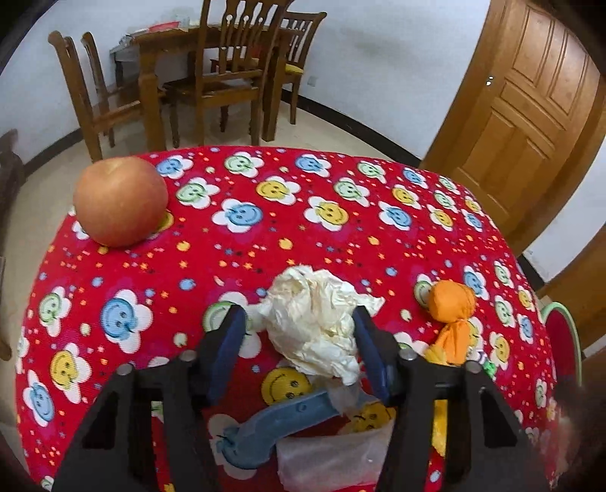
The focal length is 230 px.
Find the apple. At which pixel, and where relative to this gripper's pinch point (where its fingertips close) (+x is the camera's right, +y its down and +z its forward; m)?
(121,200), offset (-0.115, -0.067, -0.015)

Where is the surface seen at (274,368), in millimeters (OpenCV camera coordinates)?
(-14, 64, 114)

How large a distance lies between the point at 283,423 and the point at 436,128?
166.8cm

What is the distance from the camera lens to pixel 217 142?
4.155ft

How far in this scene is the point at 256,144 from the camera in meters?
1.206

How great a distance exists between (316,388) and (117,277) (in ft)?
0.482

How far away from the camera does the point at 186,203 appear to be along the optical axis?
7.00 inches

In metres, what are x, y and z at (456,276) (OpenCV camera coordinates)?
(0.144, 0.024, 0.181)

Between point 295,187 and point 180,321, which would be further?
point 295,187

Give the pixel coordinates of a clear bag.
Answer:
[329,458]

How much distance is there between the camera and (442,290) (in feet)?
0.443

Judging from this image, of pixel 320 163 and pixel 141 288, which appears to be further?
pixel 320 163

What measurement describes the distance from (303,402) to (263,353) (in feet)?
0.118

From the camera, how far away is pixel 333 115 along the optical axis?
166.7 centimetres

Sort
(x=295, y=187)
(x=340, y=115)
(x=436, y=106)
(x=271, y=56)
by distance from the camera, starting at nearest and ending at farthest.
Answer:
(x=295, y=187)
(x=271, y=56)
(x=436, y=106)
(x=340, y=115)

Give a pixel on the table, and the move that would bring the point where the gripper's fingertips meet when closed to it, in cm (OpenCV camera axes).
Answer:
(265, 234), offset (-2.6, -4.6, 3.9)

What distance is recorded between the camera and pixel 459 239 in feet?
0.713

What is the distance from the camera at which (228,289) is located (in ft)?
0.455

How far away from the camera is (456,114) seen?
1.010m

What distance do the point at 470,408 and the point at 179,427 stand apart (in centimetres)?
8.3

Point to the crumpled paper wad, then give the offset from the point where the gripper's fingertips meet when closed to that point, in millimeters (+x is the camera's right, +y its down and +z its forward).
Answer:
(316, 325), offset (7, -2, -33)
